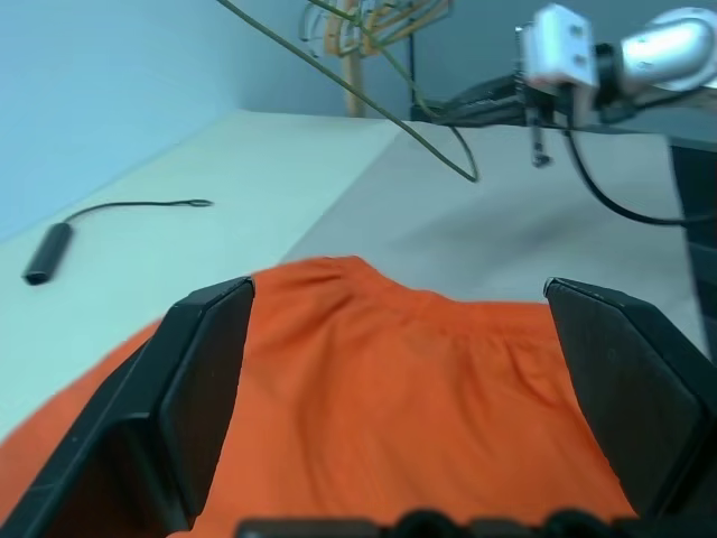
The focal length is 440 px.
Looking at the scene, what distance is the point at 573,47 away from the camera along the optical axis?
29.4 centimetres

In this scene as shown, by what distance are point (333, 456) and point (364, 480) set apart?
0.024 metres

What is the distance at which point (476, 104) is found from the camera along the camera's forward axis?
0.344 meters

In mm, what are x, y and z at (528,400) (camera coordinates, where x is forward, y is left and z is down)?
(284, -111, 83)

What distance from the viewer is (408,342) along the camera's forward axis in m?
0.323

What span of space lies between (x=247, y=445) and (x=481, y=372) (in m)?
0.159

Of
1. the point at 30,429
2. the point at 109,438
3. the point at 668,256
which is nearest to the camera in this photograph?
the point at 109,438

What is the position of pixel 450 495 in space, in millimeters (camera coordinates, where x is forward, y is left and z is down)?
(248, -54, 126)

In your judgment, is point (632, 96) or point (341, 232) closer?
point (632, 96)

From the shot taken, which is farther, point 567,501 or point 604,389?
point 567,501

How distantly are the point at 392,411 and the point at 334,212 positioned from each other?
1.019 ft

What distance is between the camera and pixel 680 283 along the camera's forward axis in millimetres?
383

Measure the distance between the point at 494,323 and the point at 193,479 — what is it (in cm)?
29.3

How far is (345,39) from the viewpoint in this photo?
0.650m

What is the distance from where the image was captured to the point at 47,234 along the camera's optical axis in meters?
0.545

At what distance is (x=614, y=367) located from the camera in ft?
0.259

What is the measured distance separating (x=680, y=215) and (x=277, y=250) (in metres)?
0.434

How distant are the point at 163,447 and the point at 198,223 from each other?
0.531m

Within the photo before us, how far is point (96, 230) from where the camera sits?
1.890 feet

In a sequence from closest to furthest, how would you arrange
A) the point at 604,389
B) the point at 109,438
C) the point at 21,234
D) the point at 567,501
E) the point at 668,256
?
the point at 109,438
the point at 604,389
the point at 567,501
the point at 668,256
the point at 21,234

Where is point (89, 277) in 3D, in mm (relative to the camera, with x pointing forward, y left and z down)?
(489, 295, 6)

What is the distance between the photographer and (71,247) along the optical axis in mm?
547

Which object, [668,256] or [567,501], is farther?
[668,256]
